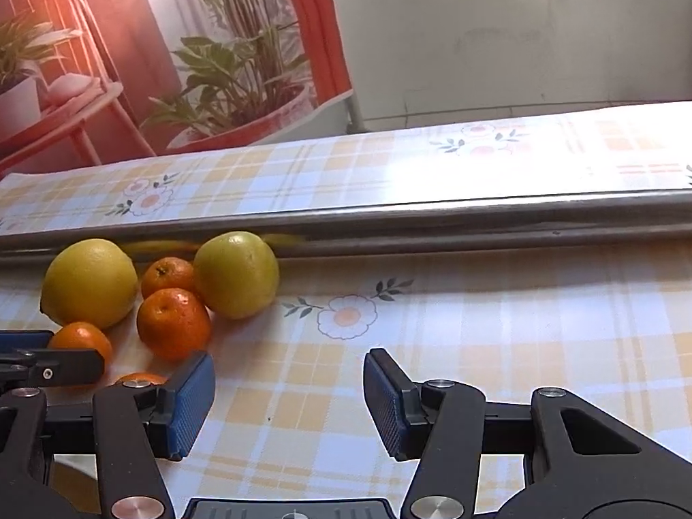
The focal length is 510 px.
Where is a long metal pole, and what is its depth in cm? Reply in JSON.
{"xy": [582, 218], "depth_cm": 22.8}
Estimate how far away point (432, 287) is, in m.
0.26
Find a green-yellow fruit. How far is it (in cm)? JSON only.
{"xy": [234, 264], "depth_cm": 25.7}
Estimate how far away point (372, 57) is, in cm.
127.4
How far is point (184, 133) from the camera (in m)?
1.03
